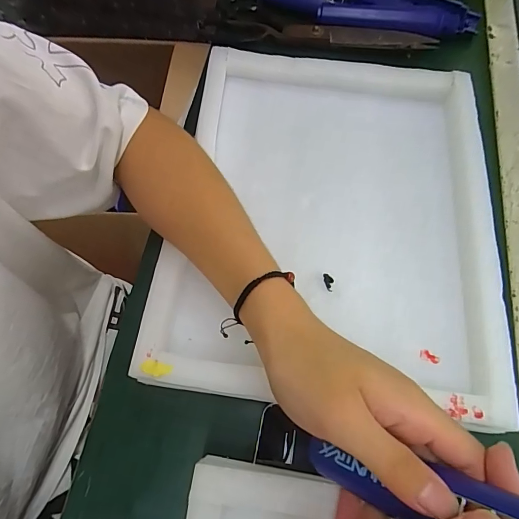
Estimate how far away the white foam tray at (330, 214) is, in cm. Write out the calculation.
Endpoints: (129, 365), (514, 365)
Real span ≈ 37.2 cm
Span in the image = 514 - 129 = 385 px
Focal length ≈ 380 px
Distance = focal length · real span / span in the image = 380 · 37.2 / 385 = 36.7 cm
